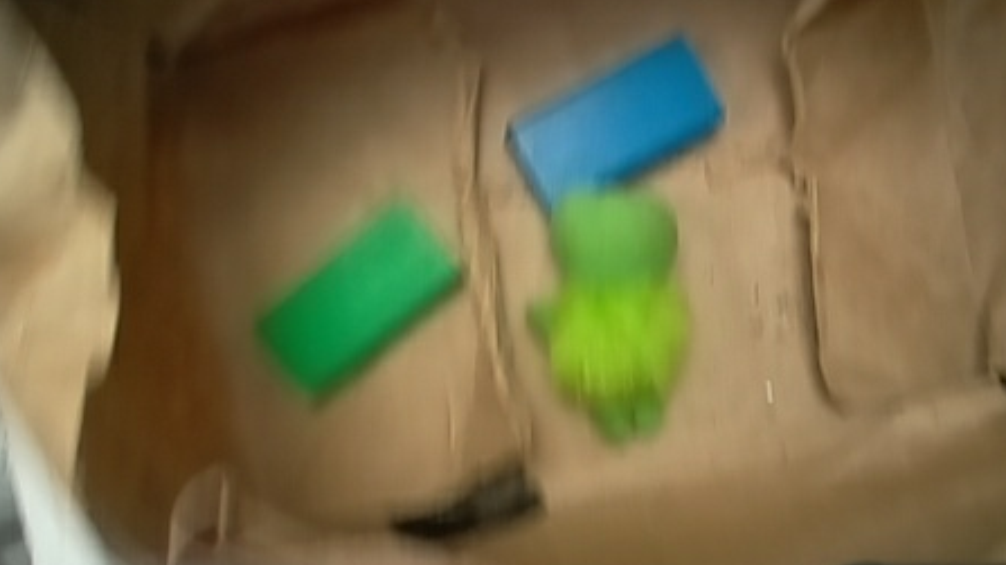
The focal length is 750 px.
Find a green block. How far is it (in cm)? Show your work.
Pixel: (358, 298)
Edges: (280, 370), (435, 237)
Size in the image = √((435 - 280)² + (370 - 237)²) = 204 px
Actual size ≈ 6.5 cm
Distance = focal length × actual size / size in the image = 750 × 6.5 / 204 = 23.9 cm
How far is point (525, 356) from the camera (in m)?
0.254
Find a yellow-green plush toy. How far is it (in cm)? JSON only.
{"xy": [613, 311], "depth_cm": 22.2}
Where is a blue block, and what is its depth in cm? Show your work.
Pixel: (617, 118)
Edges: (522, 176), (707, 78)
Size in the image = √((707 - 522)² + (176 - 78)²) = 209 px
Actual size ≈ 6.6 cm
Distance = focal length × actual size / size in the image = 750 × 6.6 / 209 = 23.7 cm
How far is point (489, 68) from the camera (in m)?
0.244
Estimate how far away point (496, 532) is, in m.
0.244
